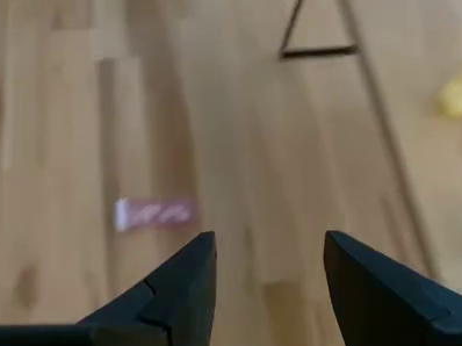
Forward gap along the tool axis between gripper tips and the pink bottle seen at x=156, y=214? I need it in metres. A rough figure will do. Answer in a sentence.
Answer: The approach depth from the fingertips to the pink bottle seen at x=156, y=214 is about 0.21 m.
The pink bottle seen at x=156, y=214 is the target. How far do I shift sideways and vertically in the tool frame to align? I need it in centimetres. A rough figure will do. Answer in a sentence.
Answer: The in-plane displacement from the gripper axis to the pink bottle seen at x=156, y=214 amounts to 9 cm left and 9 cm down.
